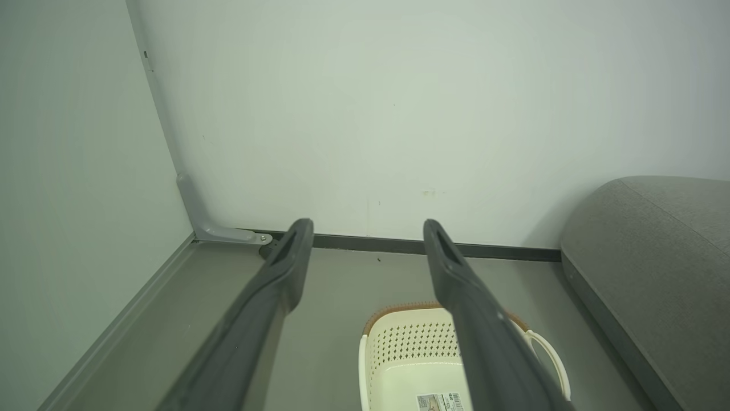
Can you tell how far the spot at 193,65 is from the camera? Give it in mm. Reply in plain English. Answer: The distance between the lens and the spot at 193,65 is 558 mm.
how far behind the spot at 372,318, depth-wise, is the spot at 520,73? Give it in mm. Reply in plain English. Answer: Measured from the camera, the spot at 520,73 sits behind the spot at 372,318 by 87 mm.
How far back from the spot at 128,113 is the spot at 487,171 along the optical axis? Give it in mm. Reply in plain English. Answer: The offset in depth of the spot at 487,171 relative to the spot at 128,113 is 165 mm.
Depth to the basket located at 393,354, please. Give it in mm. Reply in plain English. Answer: The camera depth at the basket located at 393,354 is 536 mm.
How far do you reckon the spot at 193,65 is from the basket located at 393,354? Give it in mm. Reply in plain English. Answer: A straight line from the spot at 193,65 to the basket located at 393,354 would be 717 mm long.
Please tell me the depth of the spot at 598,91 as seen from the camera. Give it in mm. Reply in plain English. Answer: The z-distance from the camera to the spot at 598,91 is 554 mm.
